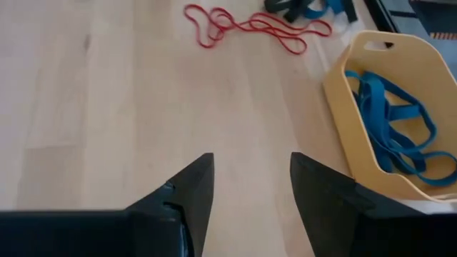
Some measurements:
- How far away is the yellow basket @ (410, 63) from the hand's fingertips?
- 34.4 centimetres
